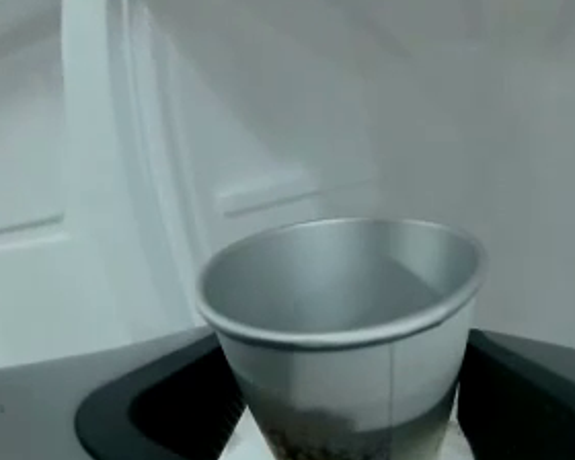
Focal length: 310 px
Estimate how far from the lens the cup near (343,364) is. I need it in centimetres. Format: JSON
{"value_cm": 5.2}

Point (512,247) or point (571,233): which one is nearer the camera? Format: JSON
{"value": "point (571,233)"}

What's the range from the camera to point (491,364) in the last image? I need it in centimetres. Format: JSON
{"value_cm": 6.0}

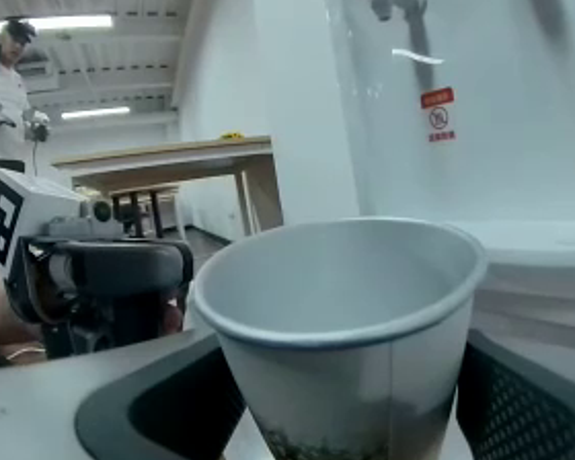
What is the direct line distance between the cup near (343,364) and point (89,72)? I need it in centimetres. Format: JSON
{"value_cm": 607.7}

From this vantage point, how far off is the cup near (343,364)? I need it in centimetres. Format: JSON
{"value_cm": 5.3}

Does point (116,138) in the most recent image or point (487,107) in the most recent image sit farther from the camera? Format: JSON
{"value": "point (116,138) in the most recent image"}

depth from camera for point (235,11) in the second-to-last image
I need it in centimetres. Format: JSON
{"value_cm": 17.3}

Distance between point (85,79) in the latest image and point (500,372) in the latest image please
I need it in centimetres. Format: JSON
{"value_cm": 615.8}

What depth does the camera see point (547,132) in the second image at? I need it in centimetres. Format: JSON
{"value_cm": 15.0}

